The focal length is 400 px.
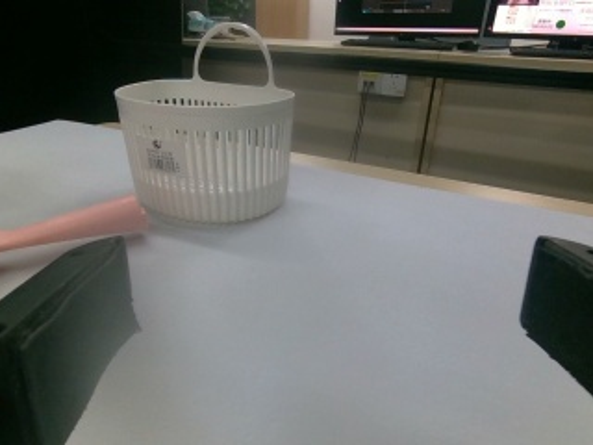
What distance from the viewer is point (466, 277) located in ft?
0.93

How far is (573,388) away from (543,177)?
55.75 inches

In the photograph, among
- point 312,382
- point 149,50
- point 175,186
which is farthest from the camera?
point 149,50

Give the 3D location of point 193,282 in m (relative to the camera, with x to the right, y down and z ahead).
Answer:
(-0.069, 0.041, 0.270)

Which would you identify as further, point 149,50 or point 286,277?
point 149,50

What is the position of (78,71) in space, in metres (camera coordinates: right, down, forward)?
(-0.617, -0.428, 1.121)

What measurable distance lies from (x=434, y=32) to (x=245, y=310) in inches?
67.75

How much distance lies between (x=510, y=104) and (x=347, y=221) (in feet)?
4.11

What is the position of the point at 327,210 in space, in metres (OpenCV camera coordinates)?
(0.028, -0.011, 0.376)

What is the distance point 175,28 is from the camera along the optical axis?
134.8cm

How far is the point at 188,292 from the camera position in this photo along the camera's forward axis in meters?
0.26

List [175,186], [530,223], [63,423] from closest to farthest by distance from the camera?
[63,423] → [175,186] → [530,223]

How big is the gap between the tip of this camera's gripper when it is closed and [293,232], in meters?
0.23

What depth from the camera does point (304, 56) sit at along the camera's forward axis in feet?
4.97

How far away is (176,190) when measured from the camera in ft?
1.07

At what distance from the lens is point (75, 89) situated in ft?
3.66

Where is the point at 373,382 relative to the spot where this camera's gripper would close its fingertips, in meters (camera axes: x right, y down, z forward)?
(0.032, 0.073, 0.088)

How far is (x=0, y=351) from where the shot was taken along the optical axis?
51mm

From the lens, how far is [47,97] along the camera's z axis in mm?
1041

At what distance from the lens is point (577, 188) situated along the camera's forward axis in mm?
1372

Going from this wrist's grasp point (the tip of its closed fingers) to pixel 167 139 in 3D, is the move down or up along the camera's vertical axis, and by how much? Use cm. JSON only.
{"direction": "up", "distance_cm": 7.0}

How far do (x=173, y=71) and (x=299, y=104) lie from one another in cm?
49.5

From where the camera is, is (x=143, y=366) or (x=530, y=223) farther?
(x=530, y=223)

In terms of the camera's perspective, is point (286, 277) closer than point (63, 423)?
No

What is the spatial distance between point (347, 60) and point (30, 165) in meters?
1.23

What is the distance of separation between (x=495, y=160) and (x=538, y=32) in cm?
50.3

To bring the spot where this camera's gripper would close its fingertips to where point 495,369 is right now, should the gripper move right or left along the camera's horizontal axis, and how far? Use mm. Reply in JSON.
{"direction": "right", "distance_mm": 97}
